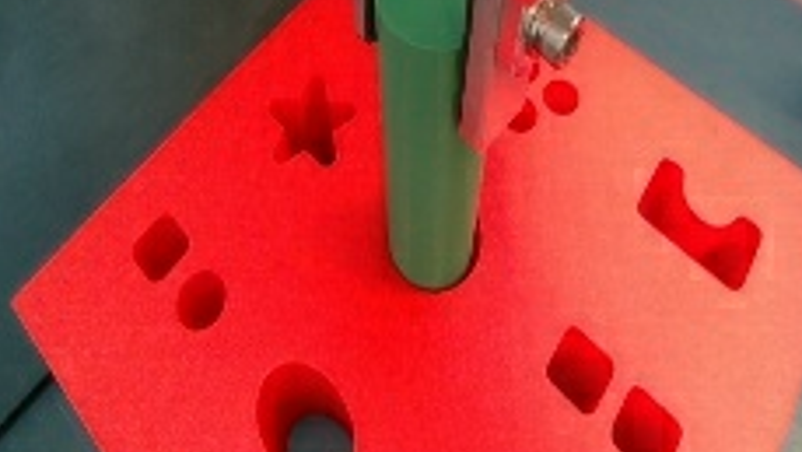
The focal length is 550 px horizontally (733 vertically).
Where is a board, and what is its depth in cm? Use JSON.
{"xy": [208, 387], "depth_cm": 18.6}
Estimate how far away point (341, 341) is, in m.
0.192
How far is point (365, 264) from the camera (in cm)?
20.4
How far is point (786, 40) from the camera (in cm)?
31.3
